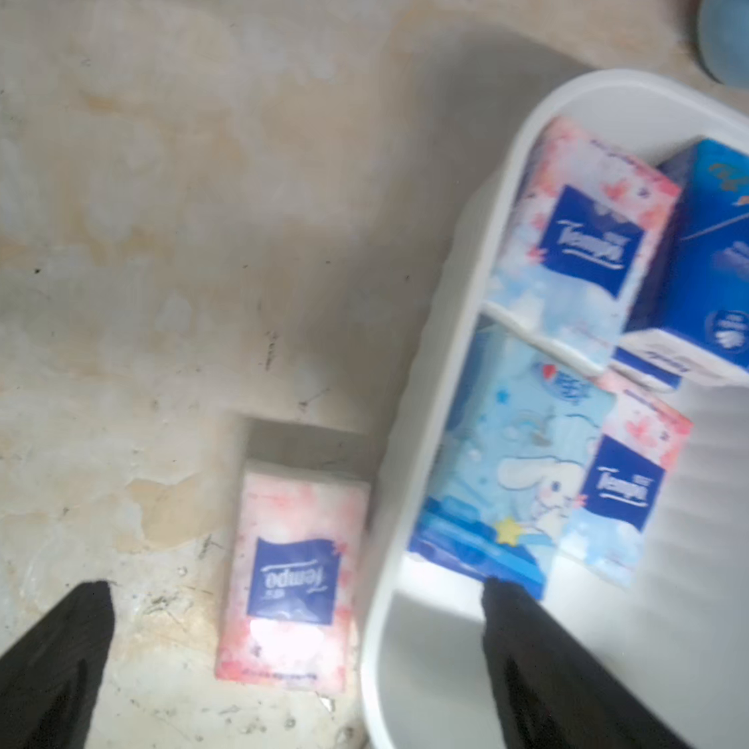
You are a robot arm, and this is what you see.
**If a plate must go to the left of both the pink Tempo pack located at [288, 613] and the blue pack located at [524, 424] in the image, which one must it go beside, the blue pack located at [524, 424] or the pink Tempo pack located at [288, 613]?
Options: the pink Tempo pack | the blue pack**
the pink Tempo pack

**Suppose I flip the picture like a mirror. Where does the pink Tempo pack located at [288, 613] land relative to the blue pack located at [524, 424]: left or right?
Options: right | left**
right

